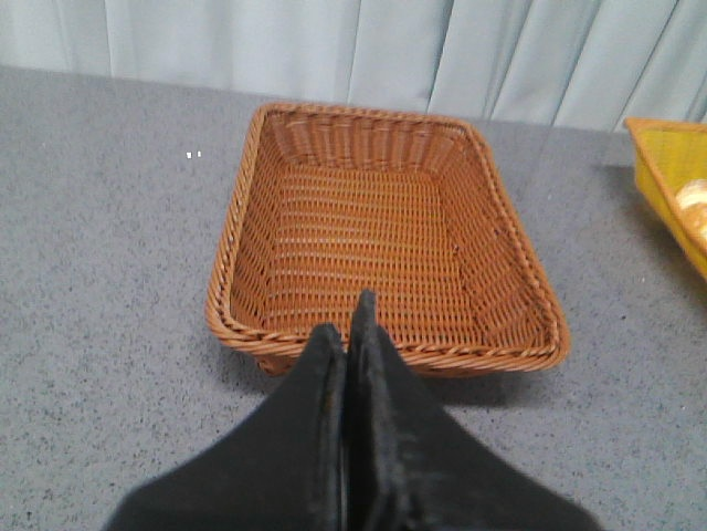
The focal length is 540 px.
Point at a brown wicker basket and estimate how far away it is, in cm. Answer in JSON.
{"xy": [355, 199], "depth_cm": 55.5}
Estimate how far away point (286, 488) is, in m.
0.06
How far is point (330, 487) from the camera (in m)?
0.07
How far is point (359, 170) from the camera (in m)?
0.60
